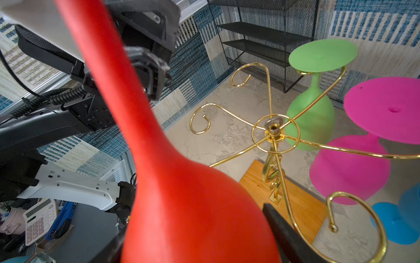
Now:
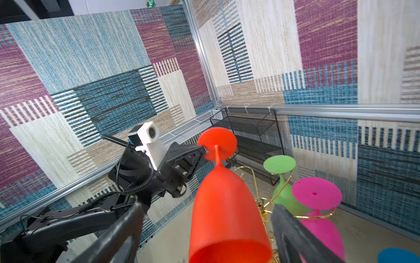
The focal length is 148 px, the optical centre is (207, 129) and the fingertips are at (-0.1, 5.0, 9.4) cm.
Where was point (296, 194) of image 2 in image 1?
[354, 111]
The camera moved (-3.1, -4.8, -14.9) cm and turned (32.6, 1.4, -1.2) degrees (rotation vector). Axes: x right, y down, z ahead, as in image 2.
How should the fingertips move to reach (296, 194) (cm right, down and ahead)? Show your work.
Same point in image 1: (354, 111)
Lens distortion: small
Without the rotation = (354, 111) rotated by (-32.6, -1.4, 1.2) degrees = (361, 203)
Disparity in x = 361 − 296 = 65 px
Pixels from centre = 361 − 207 = 154 px
Depth = (focal length × move right − pixels from centre × move ahead) / disparity = (148 × (-3.1) − 154 × (-14.9)) / 65 = (-458.8 − (-2294.6)) / 65 = 1835.8 / 65 = 28.2 cm
Right of the camera ≈ 17.0 cm
Down from the camera ≈ 11.5 cm
Offset = (right, down, depth) − fingertips = (17.0, 11.5, 28.2) − (-0.1, 5.0, 9.4) = (17.1, 6.5, 18.8) cm
If I closed now, would that point be between the fingertips? no
